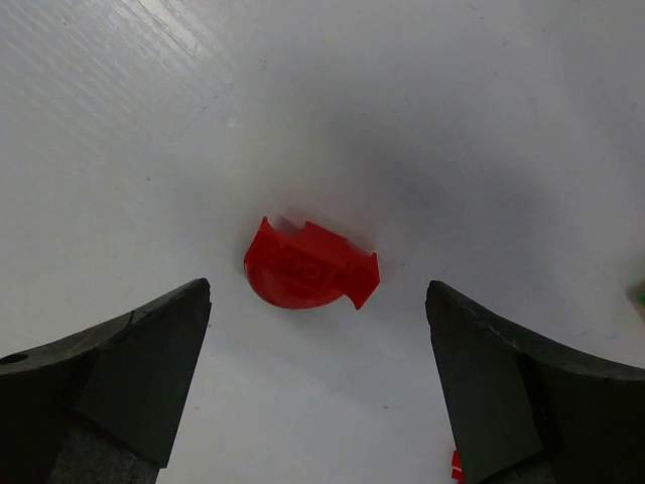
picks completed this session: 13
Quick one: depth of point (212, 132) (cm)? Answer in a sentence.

The depth is 13.4 centimetres.

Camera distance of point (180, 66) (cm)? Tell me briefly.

Depth: 12.3 centimetres.

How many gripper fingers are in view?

Two

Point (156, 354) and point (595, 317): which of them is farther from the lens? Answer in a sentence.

That's point (595, 317).

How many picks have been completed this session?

13 picks

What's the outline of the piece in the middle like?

It's irregular, with a rounded edge on one side and pointed corners.

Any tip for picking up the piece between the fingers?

Grip gently and keep it centered

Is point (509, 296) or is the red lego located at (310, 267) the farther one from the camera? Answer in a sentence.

The farther one is point (509, 296).

